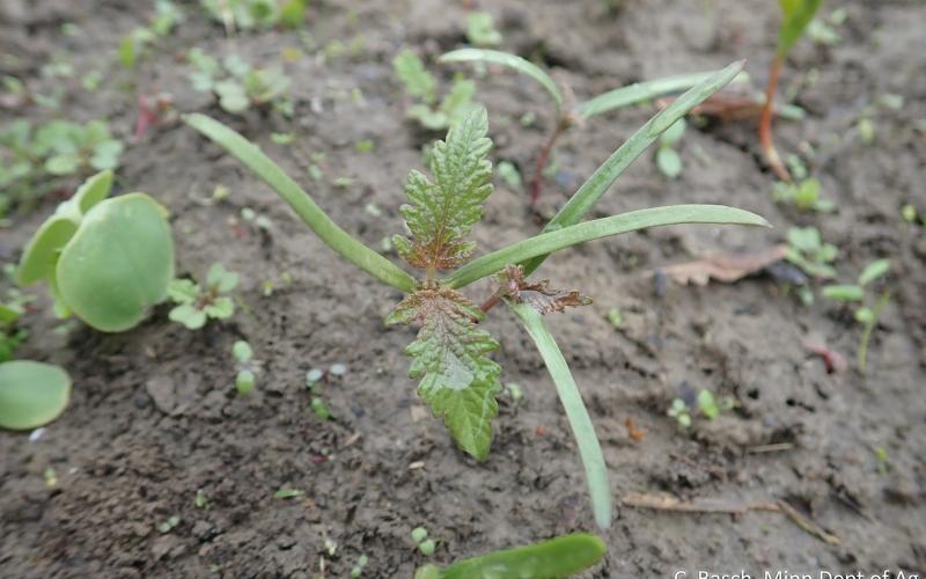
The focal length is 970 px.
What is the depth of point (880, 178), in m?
0.169
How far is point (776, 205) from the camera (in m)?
0.165
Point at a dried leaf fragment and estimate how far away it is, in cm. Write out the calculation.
Pixel: (725, 266)
Opposite edges: (659, 270), (784, 255)
Size in pixels = sqrt((784 - 659)^2 + (270 - 255)^2) = 126 px
True size: about 2.0 cm
Depth = focal length * true size / size in pixels = 970 * 2.0 / 126 = 15.4 cm
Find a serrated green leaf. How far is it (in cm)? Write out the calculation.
Pixel: (453, 365)
Opposite edges: (426, 290), (485, 457)
Size in pixels = sqrt((485 - 426)^2 + (457 - 290)^2) = 177 px
True size: about 2.0 cm
Depth = focal length * true size / size in pixels = 970 * 2.0 / 177 = 11.0 cm
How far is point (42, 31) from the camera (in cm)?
17.6
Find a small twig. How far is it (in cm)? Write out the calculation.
Pixel: (727, 510)
Opposite edges: (625, 496), (838, 537)
Size in pixels = sqrt((838 - 625)^2 + (537 - 496)^2) = 217 px
True size: about 2.8 cm
Depth = focal length * true size / size in pixels = 970 * 2.8 / 217 = 12.5 cm
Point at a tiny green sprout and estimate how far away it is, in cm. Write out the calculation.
Pixel: (509, 266)
Opposite edges: (185, 118), (764, 225)
Size in pixels = sqrt((764 - 185)^2 + (225 - 118)^2) = 589 px
True size: about 6.7 cm
Depth = focal length * true size / size in pixels = 970 * 6.7 / 589 = 11.0 cm
